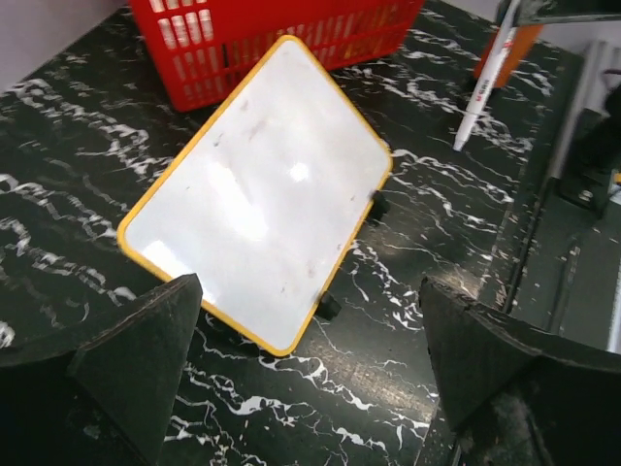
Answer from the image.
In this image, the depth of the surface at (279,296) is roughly 0.394 meters.
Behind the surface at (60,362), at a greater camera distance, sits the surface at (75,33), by 0.518 meters.
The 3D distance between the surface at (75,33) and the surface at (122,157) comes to 0.256 meters.
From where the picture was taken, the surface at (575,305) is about 0.475 meters away.
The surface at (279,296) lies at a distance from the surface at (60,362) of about 0.328 meters.
